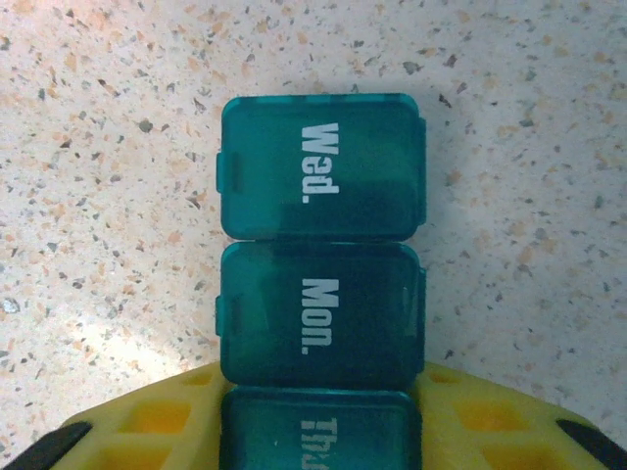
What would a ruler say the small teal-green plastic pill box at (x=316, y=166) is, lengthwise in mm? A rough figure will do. 40 millimeters.
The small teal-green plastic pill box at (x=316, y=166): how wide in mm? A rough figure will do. 28 millimeters.
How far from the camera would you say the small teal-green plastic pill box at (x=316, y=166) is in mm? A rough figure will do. 74 millimeters.
